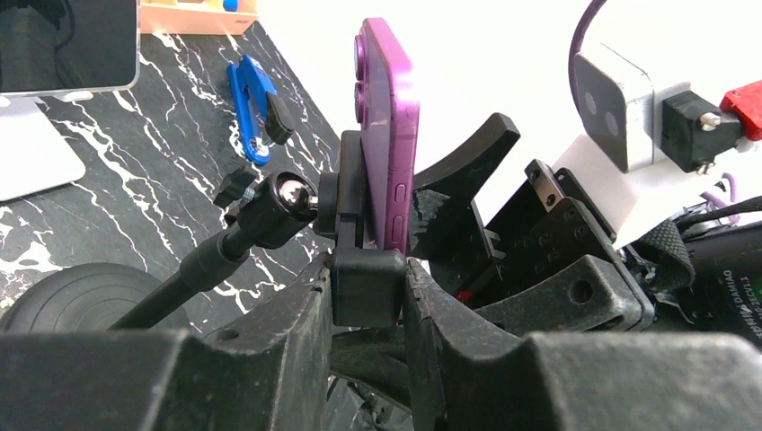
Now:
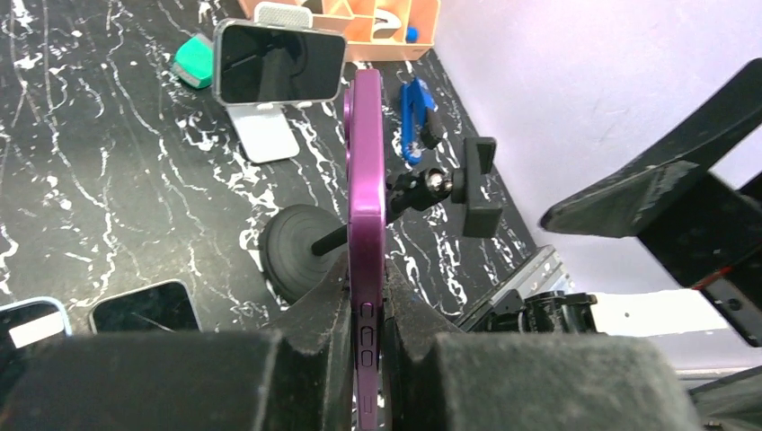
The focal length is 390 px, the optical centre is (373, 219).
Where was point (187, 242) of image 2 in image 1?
out of view
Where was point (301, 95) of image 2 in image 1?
[69, 80]
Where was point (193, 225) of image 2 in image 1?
out of view
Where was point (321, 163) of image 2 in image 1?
[129, 183]
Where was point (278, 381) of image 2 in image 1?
on the gripper
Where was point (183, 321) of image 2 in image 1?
out of view
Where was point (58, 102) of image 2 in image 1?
out of view
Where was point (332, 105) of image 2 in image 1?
[132, 95]
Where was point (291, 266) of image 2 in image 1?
hidden
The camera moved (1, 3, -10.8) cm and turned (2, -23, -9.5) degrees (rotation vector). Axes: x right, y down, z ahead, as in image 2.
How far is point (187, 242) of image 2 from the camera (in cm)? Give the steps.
In image 1: out of view, so can't triangulate
Depth by eye: about 35.5 cm
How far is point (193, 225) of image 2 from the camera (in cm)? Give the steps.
In image 1: out of view, so can't triangulate
Depth by eye: about 36.4 cm
